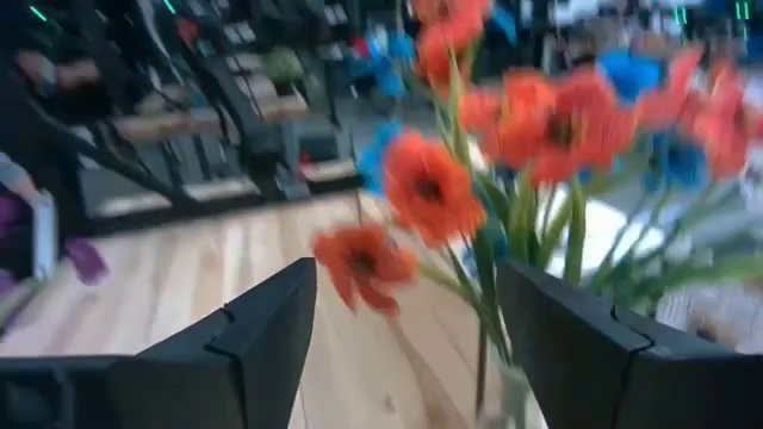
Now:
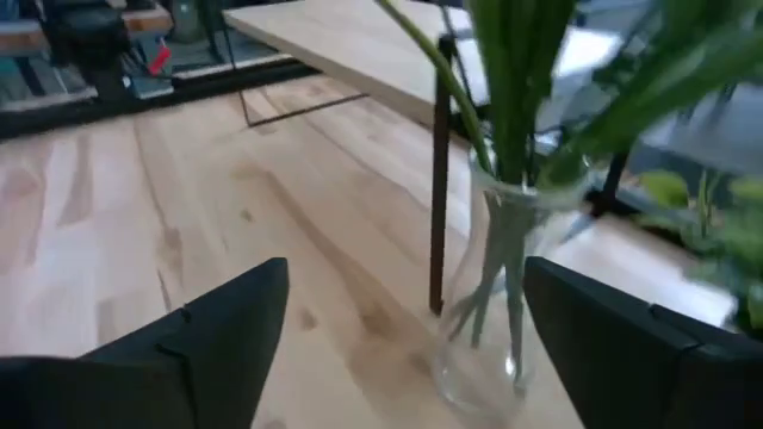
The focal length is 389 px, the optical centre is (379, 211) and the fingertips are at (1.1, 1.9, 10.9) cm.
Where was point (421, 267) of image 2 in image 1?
[475, 378]
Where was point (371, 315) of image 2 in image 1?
[433, 412]
